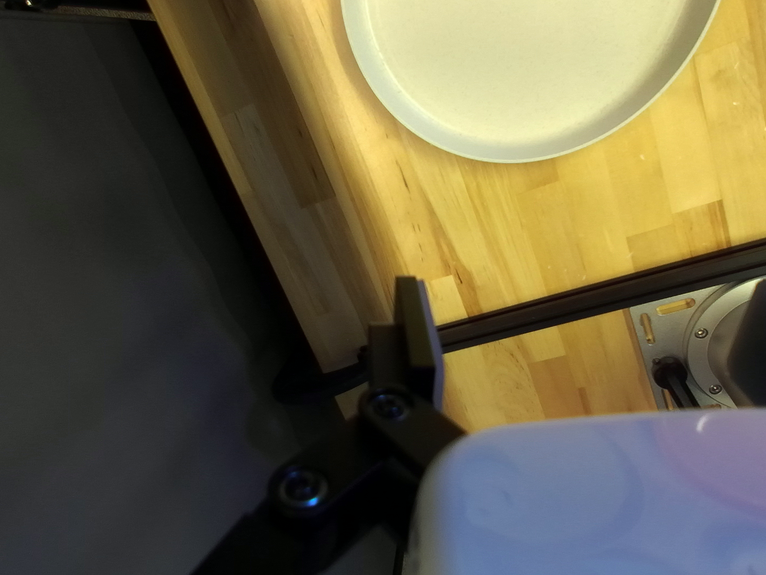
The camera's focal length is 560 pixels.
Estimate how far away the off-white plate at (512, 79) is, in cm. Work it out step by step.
Actual size ≈ 21.4 cm
Opposite edges: (367, 81), (671, 81)
Apparent size = 671 - 367 = 304 px
Depth = focal length · actual size / apparent size = 560 · 21.4 / 304 = 39.4 cm
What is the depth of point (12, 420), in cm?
36.3
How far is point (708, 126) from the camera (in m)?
0.41
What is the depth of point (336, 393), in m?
0.56
